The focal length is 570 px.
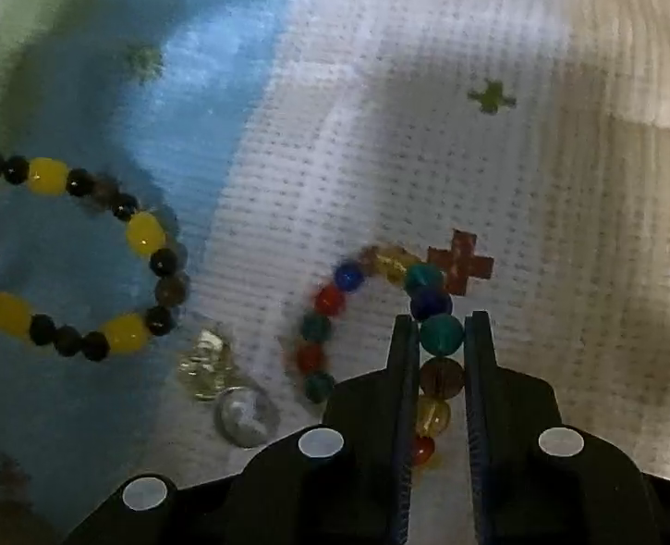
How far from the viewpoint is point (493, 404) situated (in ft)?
0.288

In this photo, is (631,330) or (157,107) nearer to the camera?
(631,330)

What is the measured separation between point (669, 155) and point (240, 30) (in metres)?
0.166

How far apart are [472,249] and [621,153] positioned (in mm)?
58

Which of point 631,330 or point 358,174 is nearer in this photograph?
point 631,330

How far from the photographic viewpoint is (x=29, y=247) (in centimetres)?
20.3

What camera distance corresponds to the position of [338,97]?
0.620ft

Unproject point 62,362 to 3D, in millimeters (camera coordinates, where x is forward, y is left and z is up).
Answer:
(186, 99, -34)

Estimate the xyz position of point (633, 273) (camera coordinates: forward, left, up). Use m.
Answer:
(0.150, -0.087, -0.002)

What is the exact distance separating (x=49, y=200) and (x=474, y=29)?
0.176 metres

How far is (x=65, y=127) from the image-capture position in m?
0.217

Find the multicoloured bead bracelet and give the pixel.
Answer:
[322, 327]

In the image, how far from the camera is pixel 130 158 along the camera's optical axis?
20.4 centimetres

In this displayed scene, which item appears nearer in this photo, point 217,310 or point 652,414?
point 652,414

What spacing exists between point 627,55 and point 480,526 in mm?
167

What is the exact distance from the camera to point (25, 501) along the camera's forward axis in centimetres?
17.5

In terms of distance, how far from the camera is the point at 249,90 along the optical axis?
20.0cm

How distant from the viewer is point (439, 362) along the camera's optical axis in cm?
11.8
